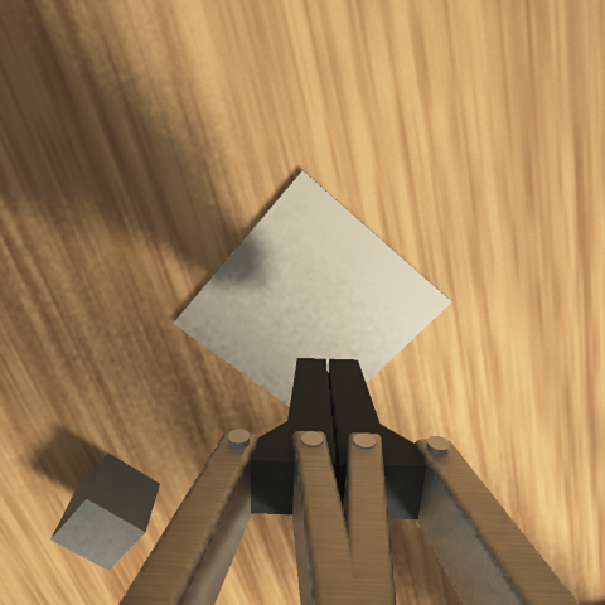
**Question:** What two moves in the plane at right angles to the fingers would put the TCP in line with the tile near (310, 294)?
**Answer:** 4 millimetres to the left, then 11 millimetres up

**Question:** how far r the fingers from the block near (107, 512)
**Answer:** roughly 99 millimetres

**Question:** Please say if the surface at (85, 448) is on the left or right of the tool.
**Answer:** left

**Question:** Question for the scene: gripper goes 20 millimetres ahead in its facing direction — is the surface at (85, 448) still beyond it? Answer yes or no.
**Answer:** yes

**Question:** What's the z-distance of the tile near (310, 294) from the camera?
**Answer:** roughly 177 millimetres

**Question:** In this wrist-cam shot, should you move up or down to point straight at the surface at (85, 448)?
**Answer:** down

